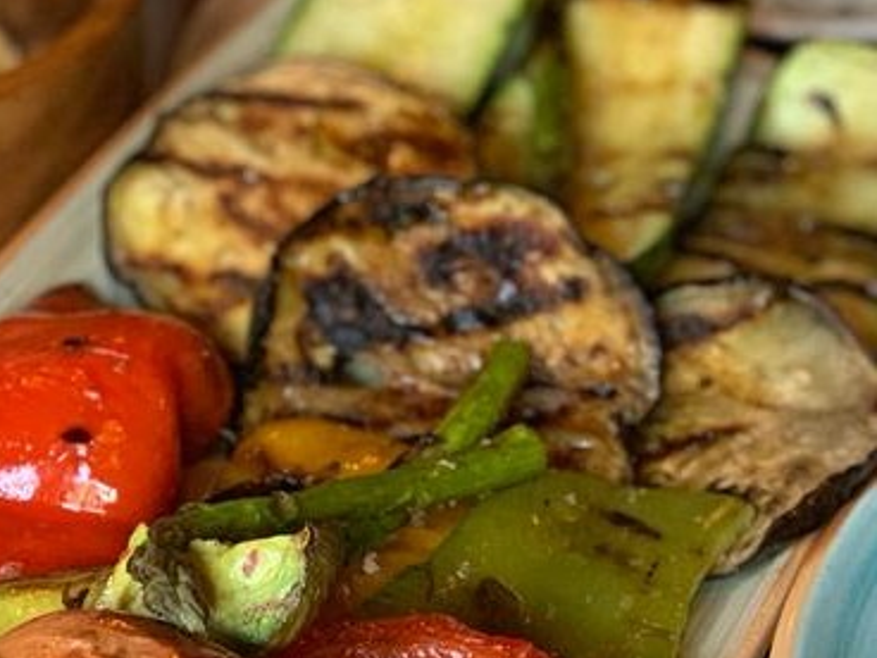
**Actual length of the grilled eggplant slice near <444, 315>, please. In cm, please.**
Roughly 7.3 centimetres at its longest.

